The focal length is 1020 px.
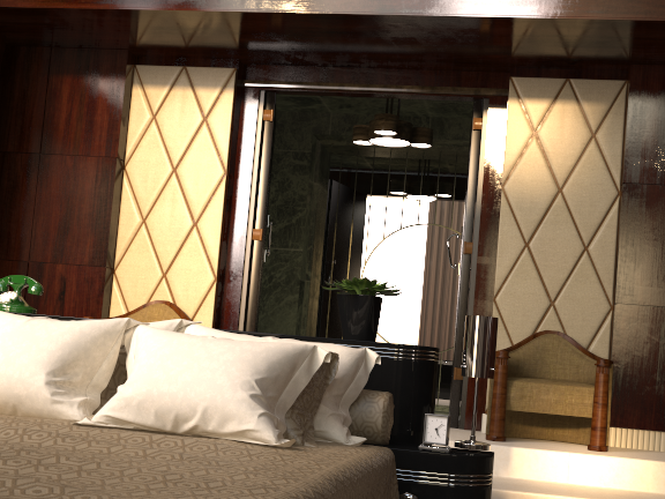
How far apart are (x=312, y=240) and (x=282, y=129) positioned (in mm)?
812

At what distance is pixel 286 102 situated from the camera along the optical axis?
703cm

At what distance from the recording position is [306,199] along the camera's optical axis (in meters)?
7.19

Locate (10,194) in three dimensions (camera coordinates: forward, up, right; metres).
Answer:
(5.76, 0.31, -1.80)

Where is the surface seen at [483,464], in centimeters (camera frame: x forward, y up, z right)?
(284, -60, 42)

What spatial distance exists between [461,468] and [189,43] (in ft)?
11.1

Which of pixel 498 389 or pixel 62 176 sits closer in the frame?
pixel 498 389

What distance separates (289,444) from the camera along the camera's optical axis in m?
2.36

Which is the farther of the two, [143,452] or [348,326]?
[348,326]

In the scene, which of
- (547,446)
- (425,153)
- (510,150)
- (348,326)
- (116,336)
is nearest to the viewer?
(116,336)

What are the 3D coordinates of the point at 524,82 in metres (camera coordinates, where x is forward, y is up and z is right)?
(5.39, 0.87, 1.01)

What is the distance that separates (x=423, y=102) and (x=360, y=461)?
15.3 ft

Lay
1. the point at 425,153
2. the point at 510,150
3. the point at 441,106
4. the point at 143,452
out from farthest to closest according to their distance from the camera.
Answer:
the point at 425,153 > the point at 441,106 > the point at 510,150 > the point at 143,452

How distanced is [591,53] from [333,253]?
2.85 metres

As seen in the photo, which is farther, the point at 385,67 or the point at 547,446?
the point at 385,67

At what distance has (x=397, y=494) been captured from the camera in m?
2.76

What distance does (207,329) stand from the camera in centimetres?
305

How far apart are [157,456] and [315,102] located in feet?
17.1

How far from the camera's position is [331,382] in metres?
2.83

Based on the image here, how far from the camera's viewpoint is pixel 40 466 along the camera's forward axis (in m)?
1.67

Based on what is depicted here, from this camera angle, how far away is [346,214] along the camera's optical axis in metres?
7.46

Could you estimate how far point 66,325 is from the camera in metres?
2.64

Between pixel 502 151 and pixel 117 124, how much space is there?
2119mm
